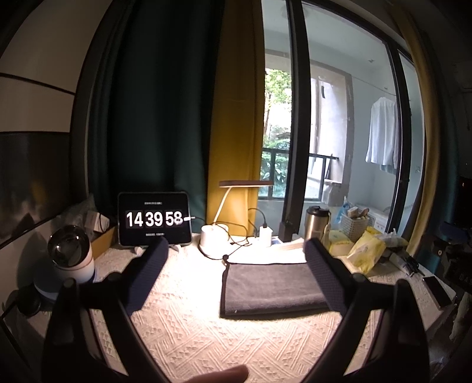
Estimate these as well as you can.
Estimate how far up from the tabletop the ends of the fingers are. ~0.261 meters
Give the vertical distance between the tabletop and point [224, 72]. ~0.579 meters
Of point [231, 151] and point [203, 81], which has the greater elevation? point [203, 81]
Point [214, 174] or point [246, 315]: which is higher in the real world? point [214, 174]
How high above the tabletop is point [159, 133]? ~0.372 meters
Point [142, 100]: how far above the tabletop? ~0.493 meters
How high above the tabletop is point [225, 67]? ~0.600 meters
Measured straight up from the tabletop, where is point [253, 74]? ~0.583 meters
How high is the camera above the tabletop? ~0.323 meters
